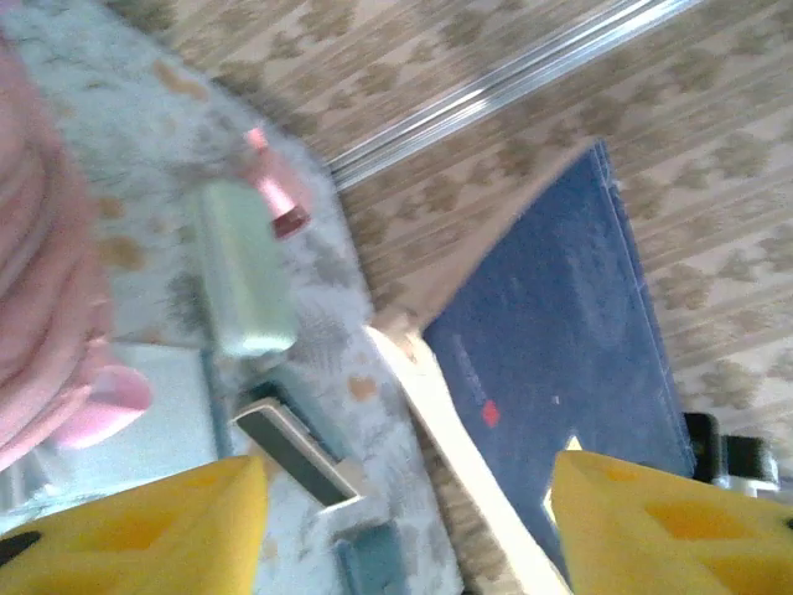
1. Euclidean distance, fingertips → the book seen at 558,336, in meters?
0.092 meters.
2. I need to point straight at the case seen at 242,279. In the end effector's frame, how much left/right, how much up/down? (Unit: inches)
Left by 5.5 inches; down by 3.7 inches.
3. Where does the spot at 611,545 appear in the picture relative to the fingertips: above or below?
Below.
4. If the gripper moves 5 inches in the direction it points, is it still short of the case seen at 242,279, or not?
Yes.
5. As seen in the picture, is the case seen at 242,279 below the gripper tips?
No.
